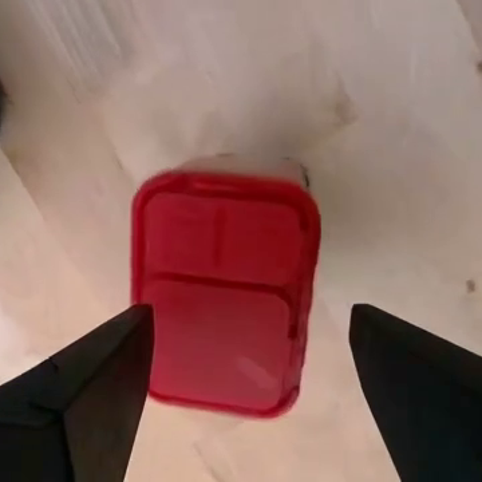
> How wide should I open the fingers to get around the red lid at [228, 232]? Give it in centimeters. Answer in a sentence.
The red lid at [228, 232] measures 4.5 cm across.
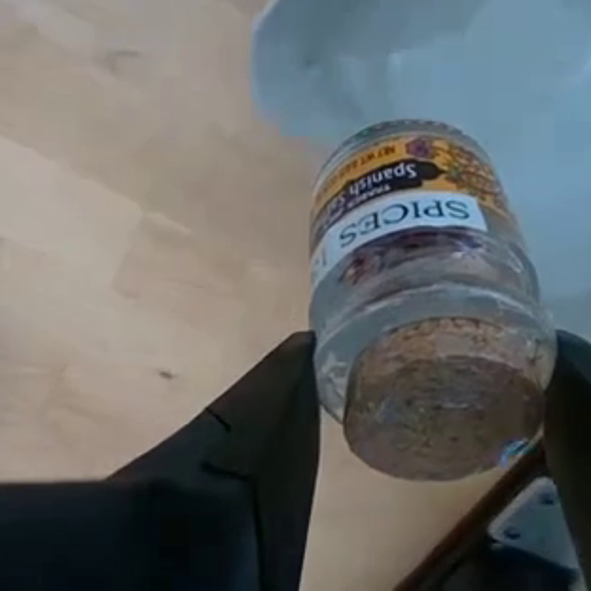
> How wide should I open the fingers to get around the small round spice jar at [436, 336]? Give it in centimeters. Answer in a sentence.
The small round spice jar at [436, 336] measures 3.5 cm across.
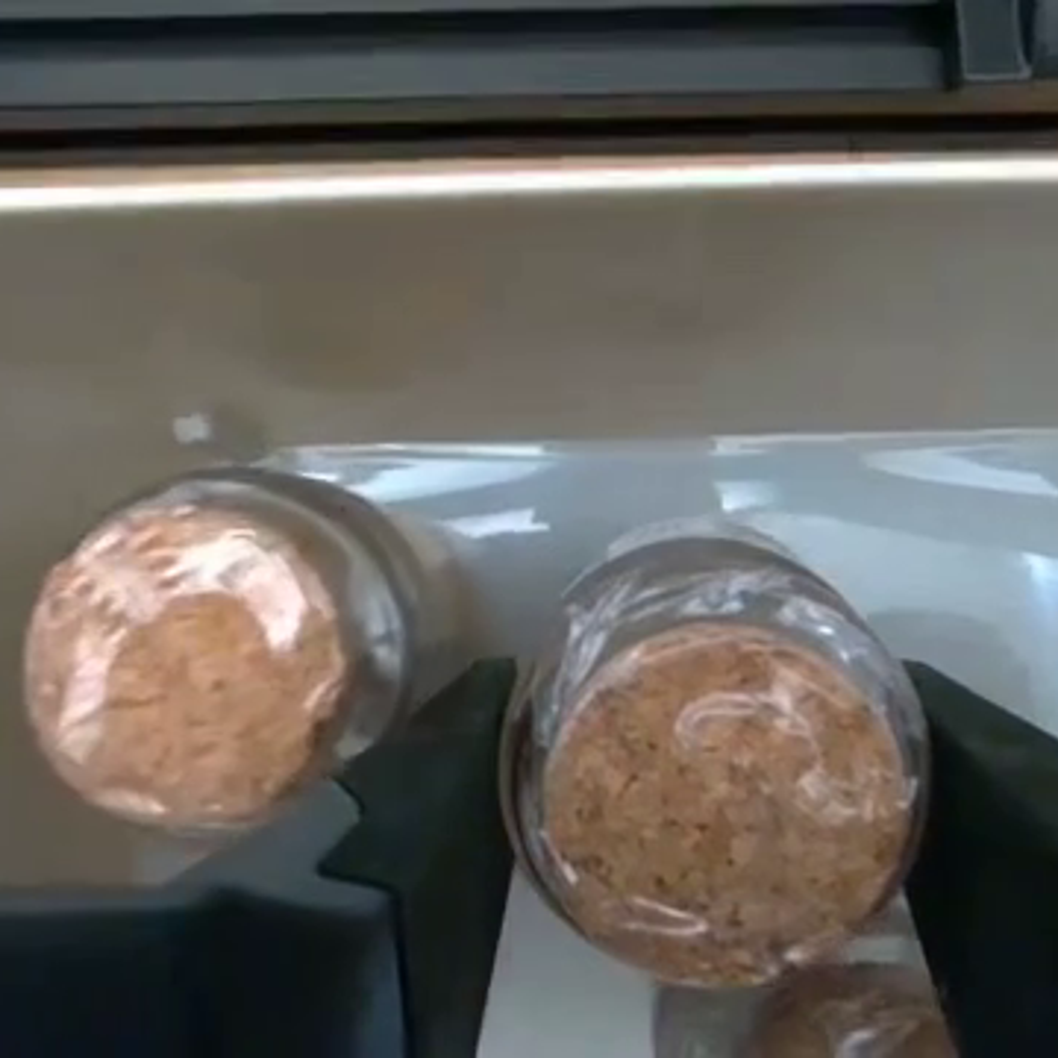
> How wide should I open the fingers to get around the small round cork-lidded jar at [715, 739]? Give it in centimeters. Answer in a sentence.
The small round cork-lidded jar at [715, 739] measures 3.8 cm across.
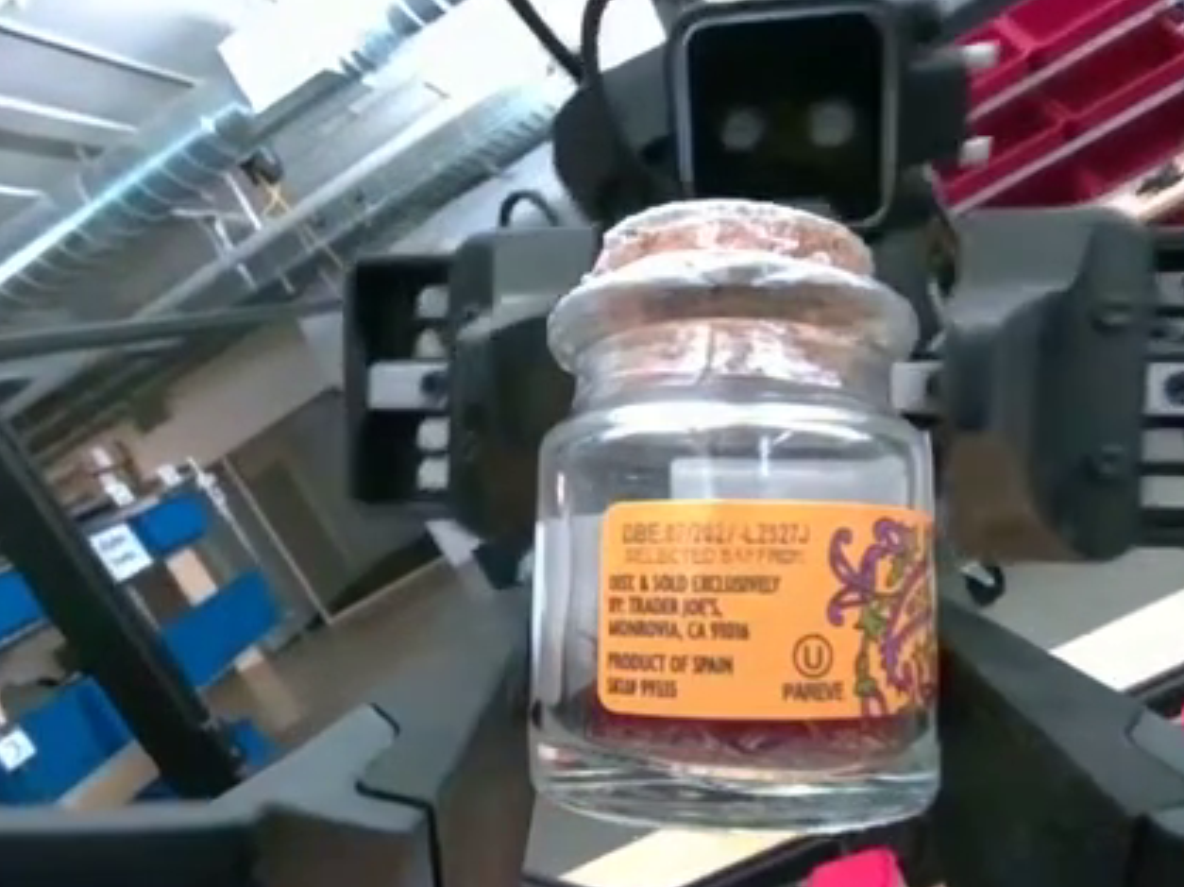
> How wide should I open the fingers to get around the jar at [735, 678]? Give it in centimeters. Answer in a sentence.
The jar at [735, 678] measures 3.8 cm across.
